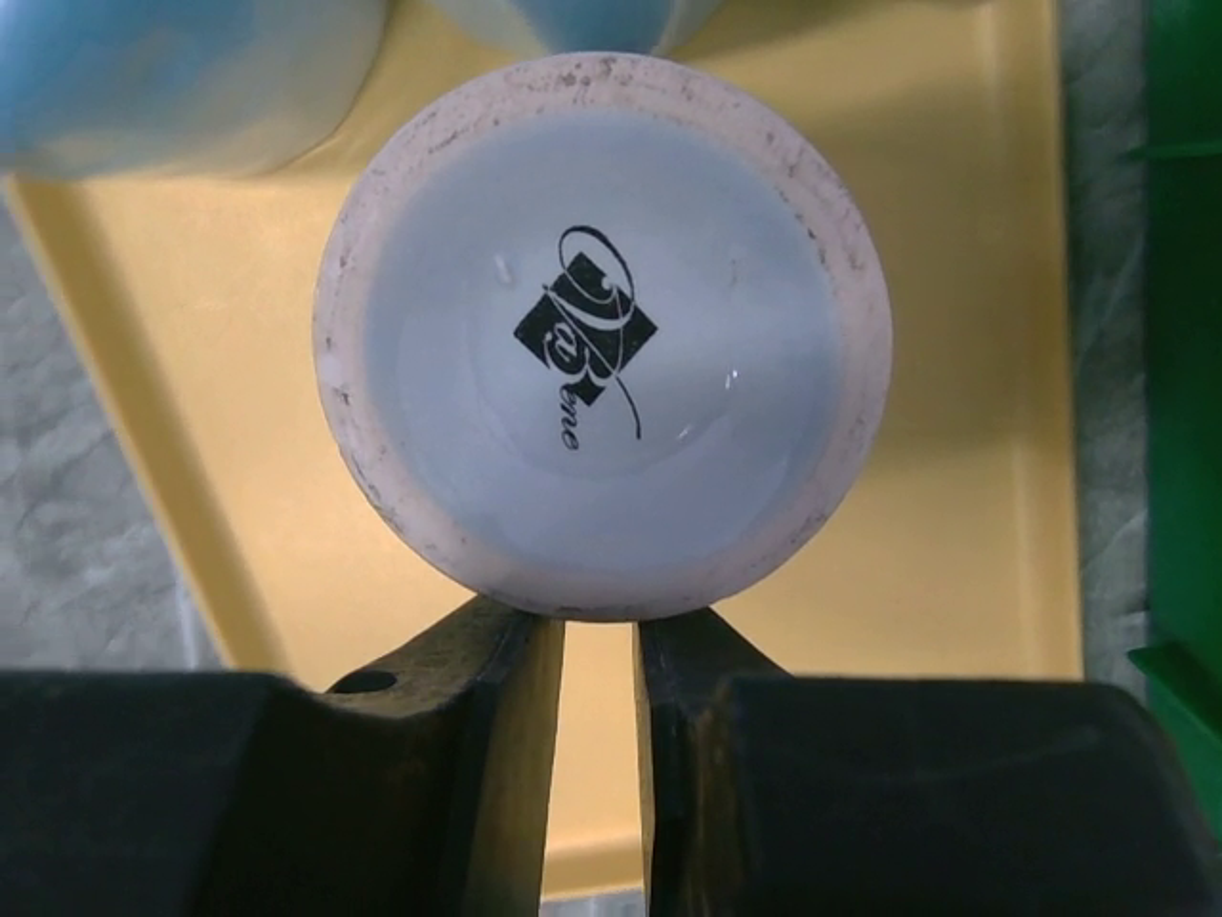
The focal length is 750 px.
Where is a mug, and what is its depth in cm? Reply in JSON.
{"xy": [604, 314], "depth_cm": 9.0}
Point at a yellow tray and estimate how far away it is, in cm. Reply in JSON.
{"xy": [944, 568], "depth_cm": 19.6}
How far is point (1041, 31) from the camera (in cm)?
15.1
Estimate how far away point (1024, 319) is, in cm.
17.4
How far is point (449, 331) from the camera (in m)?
0.09
